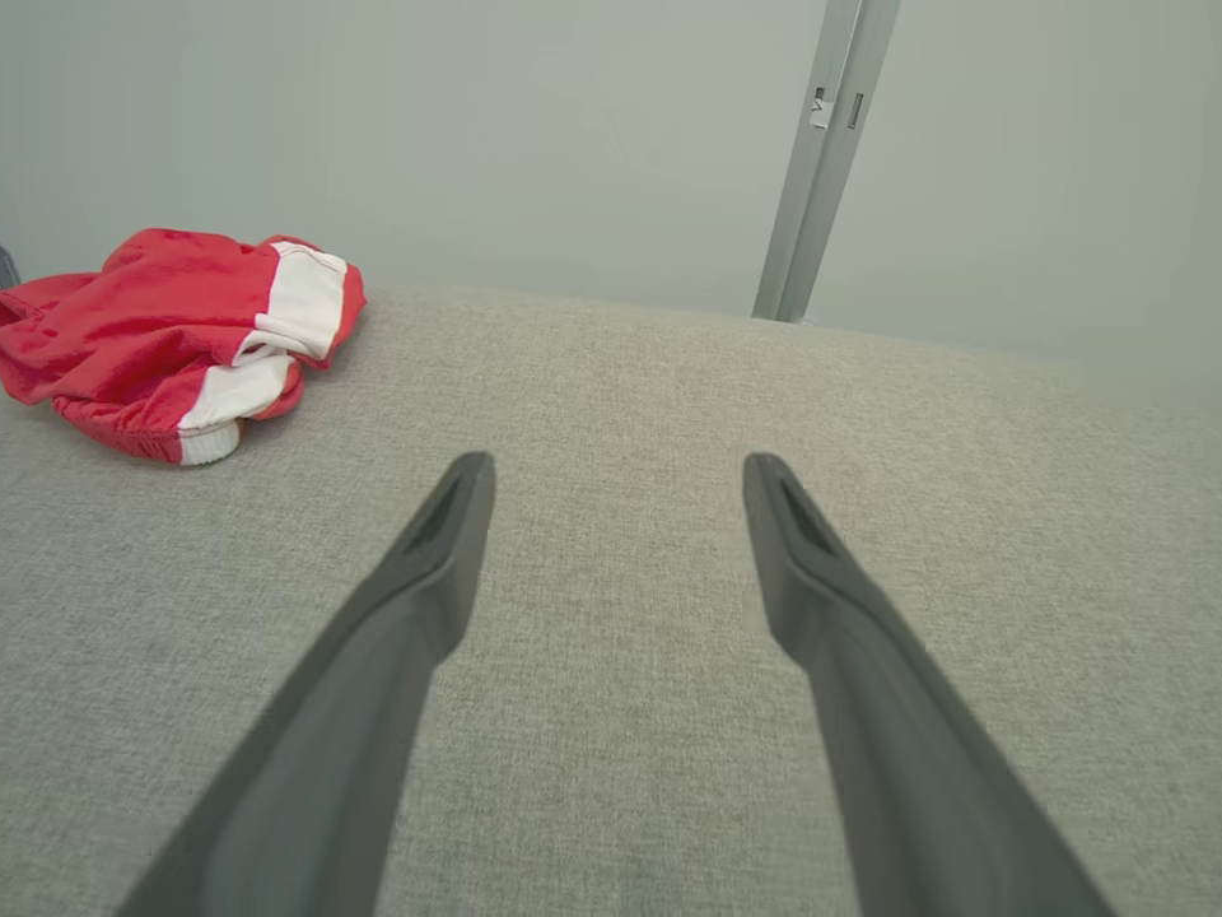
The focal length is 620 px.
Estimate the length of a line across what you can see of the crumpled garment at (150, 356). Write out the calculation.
Real span ≈ 18.1 cm
Edge pixels: (34, 404), (359, 272)
Apparent span = √((359 − 34)² + (404 − 272)²) = 351 px
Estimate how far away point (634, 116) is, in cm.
66.5
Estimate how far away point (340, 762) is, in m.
0.06
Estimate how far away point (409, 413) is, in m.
0.30
